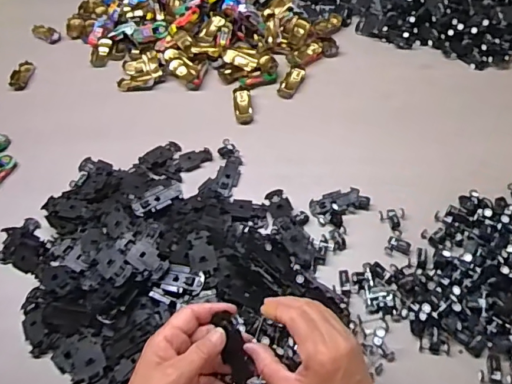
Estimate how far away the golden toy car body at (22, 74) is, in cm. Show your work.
Endpoints: (29, 61), (13, 90)
Physical size ~ 5.9 cm
Apparent size = sqrt((29 - 13)**2 + (90 - 61)**2) = 33 px
Focal length ~ 470 px
Depth = focal length * physical size / apparent size = 470 * 5.9 / 33 = 84.0 cm
